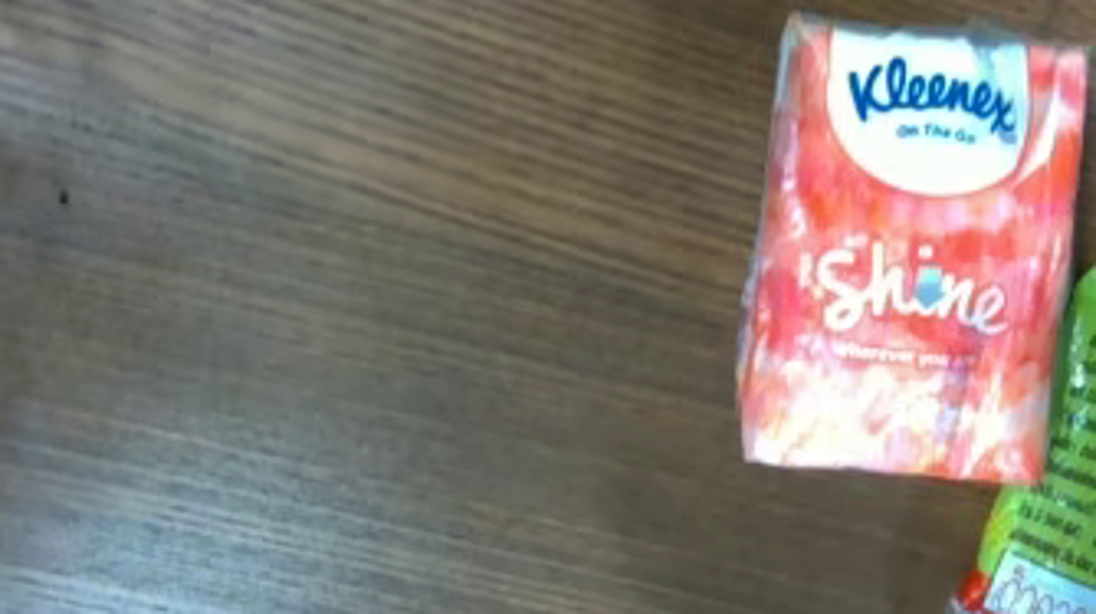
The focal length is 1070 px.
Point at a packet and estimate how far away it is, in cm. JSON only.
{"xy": [927, 126], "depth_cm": 17.0}
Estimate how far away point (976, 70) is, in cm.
16.9
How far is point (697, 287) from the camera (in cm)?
20.8
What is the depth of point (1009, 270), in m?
0.175
